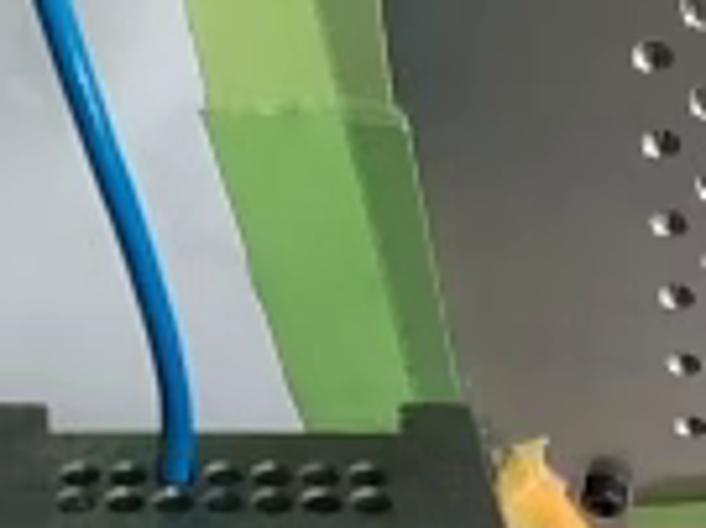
sensor-to-point at (x=488, y=164) distance:
0.31 m
the point at (x=478, y=342) distance to camera:
0.35 m
the point at (x=300, y=75) z-depth:
0.31 m
the point at (x=353, y=117)–the point at (x=666, y=133) distance:
0.06 m
the point at (x=143, y=379) depth:
0.40 m
depth at the point at (x=666, y=133):
0.30 m
the point at (x=353, y=117) vs the point at (x=441, y=467) nearer camera:
the point at (x=441, y=467)
